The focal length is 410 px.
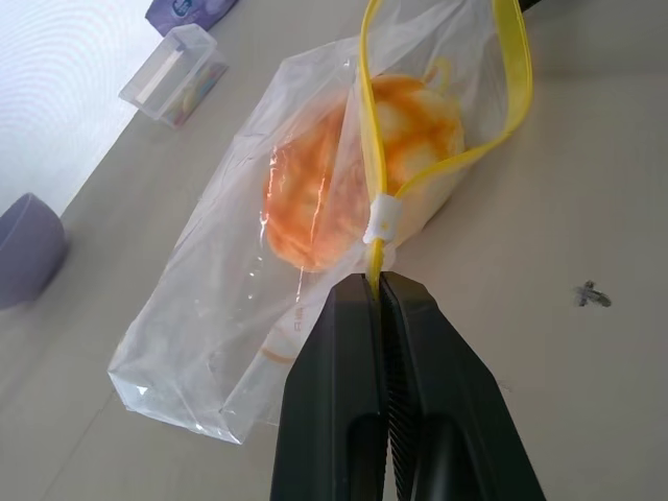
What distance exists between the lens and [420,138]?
0.175 metres

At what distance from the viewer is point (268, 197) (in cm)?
20.8

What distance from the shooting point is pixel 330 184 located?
189 mm

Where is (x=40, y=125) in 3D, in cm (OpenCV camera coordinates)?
(-52.9, -23.1, 73.9)

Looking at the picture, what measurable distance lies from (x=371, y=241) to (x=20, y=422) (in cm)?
49.1

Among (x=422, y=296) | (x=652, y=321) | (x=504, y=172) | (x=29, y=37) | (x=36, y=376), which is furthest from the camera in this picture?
(x=29, y=37)

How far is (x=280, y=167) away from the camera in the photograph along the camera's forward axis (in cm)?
20.5

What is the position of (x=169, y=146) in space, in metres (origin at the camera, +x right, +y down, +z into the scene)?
(-0.219, -0.143, 0.552)

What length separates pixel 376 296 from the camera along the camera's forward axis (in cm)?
9.0

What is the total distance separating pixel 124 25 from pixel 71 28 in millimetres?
86

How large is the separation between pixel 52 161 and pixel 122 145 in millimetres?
142

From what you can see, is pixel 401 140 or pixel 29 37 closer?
pixel 401 140

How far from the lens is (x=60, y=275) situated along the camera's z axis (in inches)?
22.97

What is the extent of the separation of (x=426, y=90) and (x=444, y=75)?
0.032m

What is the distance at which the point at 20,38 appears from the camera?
69.3 cm

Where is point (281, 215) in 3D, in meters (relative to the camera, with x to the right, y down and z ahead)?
(-0.025, -0.018, 0.201)

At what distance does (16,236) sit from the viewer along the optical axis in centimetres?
48.3

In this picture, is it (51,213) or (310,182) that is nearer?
(310,182)

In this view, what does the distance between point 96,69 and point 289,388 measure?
870 mm

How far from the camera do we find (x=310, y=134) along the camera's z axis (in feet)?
0.663

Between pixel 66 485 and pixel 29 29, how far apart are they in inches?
29.44

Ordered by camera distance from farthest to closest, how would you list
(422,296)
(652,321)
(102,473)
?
1. (102,473)
2. (652,321)
3. (422,296)
